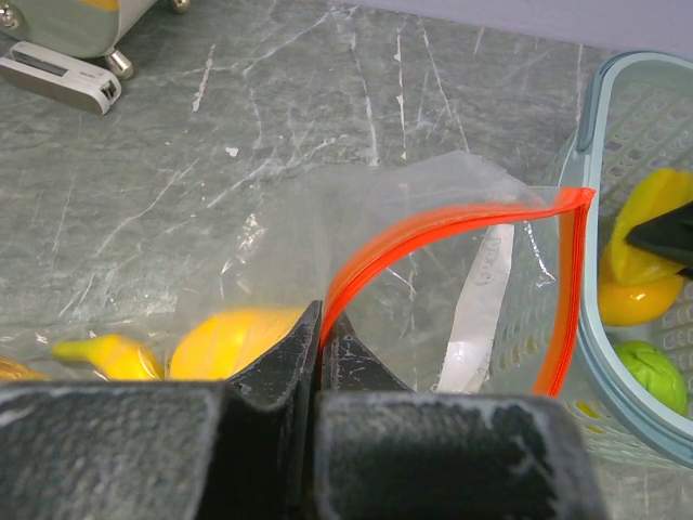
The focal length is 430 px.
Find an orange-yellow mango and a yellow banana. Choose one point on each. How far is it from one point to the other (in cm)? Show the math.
Orange-yellow mango: pixel (234, 342), depth ≈ 28.8 cm
Yellow banana: pixel (108, 355), depth ≈ 30.0 cm
Gap across the image ≈ 9.4 cm
Depth gap = 30.0 − 28.8 = 1.2 cm
Straight-line distance = √(gap across the image² + depth gap²) = √(9.4² + 1.2²) = 9.5 cm
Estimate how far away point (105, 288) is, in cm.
34.6
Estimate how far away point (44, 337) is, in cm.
32.2
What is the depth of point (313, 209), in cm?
40.8
